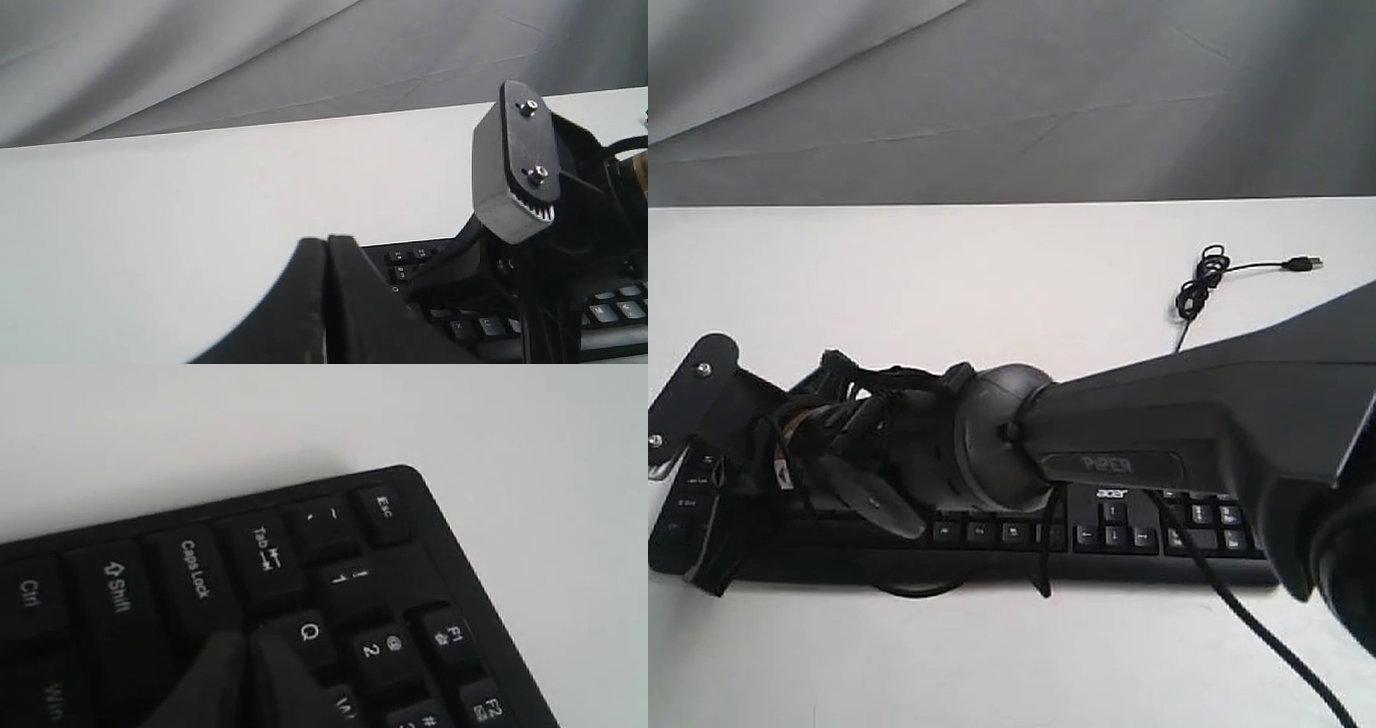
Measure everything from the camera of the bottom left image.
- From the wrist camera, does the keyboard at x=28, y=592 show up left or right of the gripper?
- Left
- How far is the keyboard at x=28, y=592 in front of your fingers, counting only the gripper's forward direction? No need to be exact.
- 1 in
